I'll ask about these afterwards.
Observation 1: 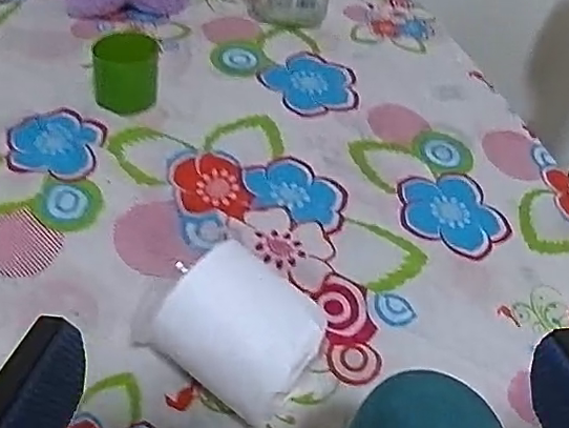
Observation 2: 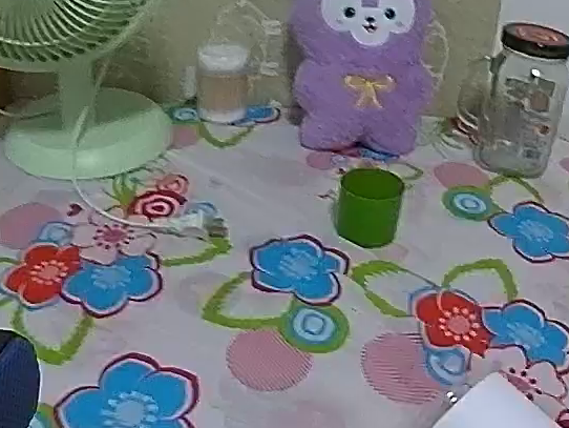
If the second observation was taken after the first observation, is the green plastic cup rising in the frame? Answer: No.
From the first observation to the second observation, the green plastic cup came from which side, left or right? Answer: Left.
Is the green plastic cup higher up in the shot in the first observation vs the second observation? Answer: Yes.
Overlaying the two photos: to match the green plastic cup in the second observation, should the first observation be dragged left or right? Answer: Right.
